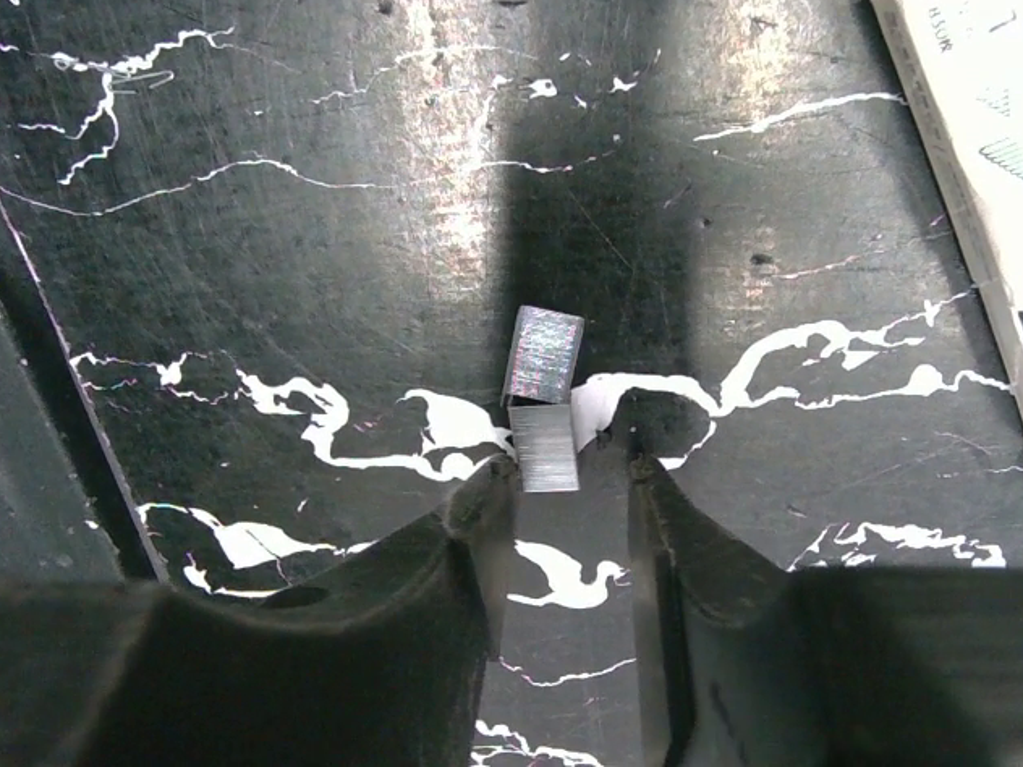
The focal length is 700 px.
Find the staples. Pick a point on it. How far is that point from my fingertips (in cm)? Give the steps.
Where the fingertips would meet: pixel (567, 469), depth ≈ 14.9 cm
Staples: pixel (546, 360), depth ≈ 13.8 cm
Ahead = object depth − fingertip depth = 13.8 − 14.9 = -1.1 cm
Right of the fingertips ≈ -0.4 cm
Down from the fingertips ≈ -2.3 cm
Total distance = √(ahead² + right² + down²) = √((-1.1)² + (-0.4)² + (-2.3)²) = 2.6 cm
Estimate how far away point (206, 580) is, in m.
0.173
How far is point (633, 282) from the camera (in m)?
0.134
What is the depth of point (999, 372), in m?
0.141
